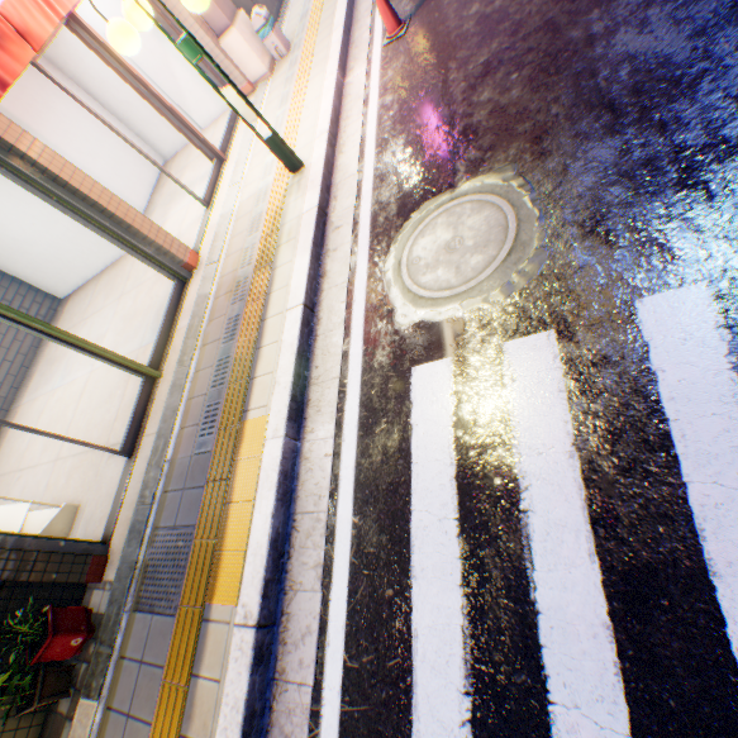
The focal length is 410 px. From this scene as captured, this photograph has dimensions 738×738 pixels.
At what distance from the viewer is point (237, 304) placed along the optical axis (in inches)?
190

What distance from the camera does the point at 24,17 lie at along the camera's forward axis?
361 cm

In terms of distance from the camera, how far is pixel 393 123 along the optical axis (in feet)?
16.1

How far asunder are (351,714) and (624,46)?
524 centimetres

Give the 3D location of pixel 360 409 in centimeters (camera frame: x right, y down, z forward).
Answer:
(-7, 34, 332)

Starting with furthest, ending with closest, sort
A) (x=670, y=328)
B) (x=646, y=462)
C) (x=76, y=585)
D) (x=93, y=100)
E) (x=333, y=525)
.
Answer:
(x=93, y=100) > (x=76, y=585) > (x=333, y=525) > (x=670, y=328) > (x=646, y=462)

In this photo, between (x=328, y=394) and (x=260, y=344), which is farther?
(x=260, y=344)

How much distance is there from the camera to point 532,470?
2.36m

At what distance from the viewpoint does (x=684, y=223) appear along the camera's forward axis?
2466mm

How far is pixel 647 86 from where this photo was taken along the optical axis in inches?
120

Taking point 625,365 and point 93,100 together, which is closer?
point 625,365

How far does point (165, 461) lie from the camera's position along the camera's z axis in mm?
4286

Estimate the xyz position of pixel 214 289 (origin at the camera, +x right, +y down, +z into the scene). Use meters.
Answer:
(-2.01, -1.03, 5.34)

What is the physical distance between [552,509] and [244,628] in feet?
7.34

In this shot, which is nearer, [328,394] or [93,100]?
[328,394]

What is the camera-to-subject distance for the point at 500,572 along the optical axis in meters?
2.22

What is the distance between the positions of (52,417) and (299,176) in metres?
5.78

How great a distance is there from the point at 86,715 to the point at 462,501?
12.1 feet

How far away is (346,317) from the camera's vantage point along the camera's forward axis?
3.92 metres

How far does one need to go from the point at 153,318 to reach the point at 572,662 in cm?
635

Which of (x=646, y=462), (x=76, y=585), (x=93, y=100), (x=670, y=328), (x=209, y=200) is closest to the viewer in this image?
(x=646, y=462)

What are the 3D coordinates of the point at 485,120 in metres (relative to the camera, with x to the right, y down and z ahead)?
(1.12, -2.37, 3.95)

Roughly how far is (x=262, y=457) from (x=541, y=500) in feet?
7.28
